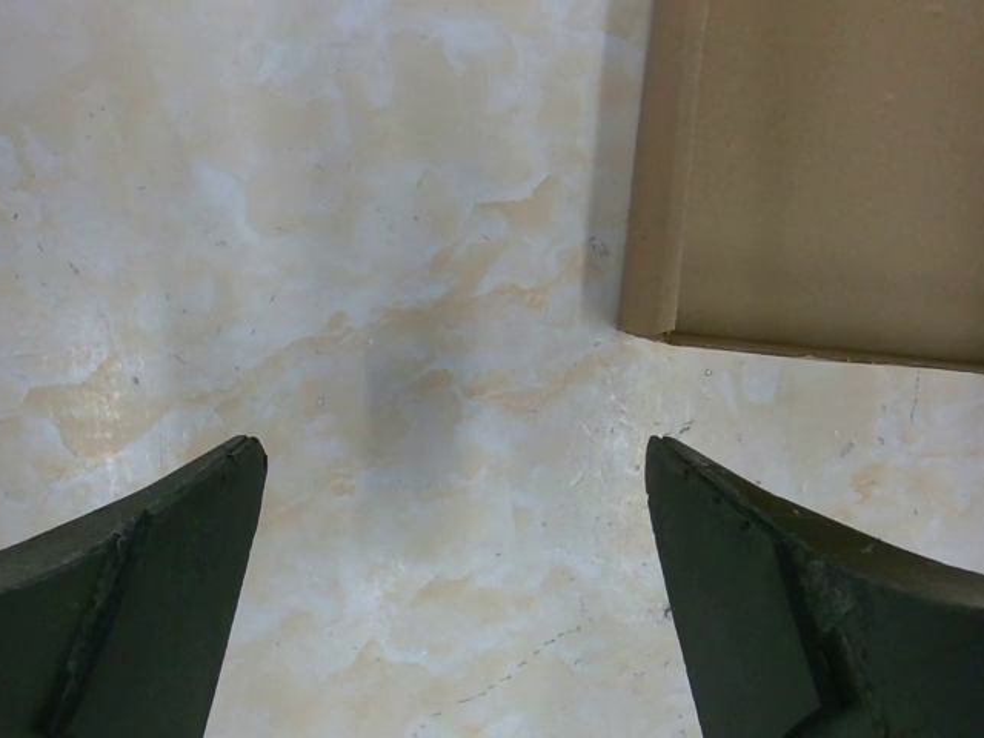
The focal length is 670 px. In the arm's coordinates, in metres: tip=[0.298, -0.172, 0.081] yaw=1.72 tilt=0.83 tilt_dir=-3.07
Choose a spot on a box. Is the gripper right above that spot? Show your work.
Box: pixel (860, 229)
Going straight down, the gripper lands at: (432, 420)
Error right in the image: about 0.145 m
Error up in the image: about 0.065 m
Image right, in the arm's axes = (cos(yaw), sin(yaw)) = (cos(1.72), sin(1.72)) = (-0.149, 0.989)
Image up, in the arm's axes = (-sin(yaw), cos(yaw)) = (-0.989, -0.149)
Move = error right * image right + error up * image up = 0.145 * (-0.149, 0.989) + 0.065 * (-0.989, -0.149) = (-0.086, 0.134) m
Goal = tip + move = (0.298, -0.172) + (-0.086, 0.134) = (0.212, -0.038) m
Length of the move = sqrt((-0.086)^2 + 0.134^2) = 0.159 m
Lined up (within 0.02 m)? 0.159 >= 0.02, so no
